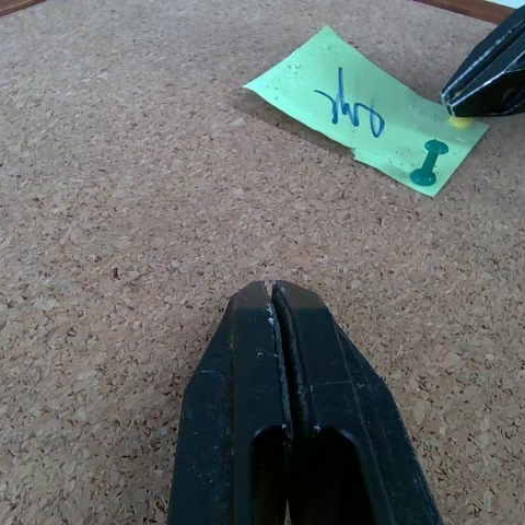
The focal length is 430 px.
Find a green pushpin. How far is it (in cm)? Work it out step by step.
Location: (422, 175)
Endpoints: (419, 185), (441, 142)
Size in pixels = sqrt((441 - 419)^2 + (185 - 142)^2) = 48 px
Real size ≈ 1.5 cm
Depth = focal length * real size / size in pixels = 430 * 1.5 / 48 = 13.4 cm
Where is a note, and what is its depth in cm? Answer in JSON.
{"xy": [328, 86], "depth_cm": 17.0}
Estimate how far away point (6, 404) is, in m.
0.093
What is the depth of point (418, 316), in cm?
10.9
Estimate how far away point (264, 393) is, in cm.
6.4
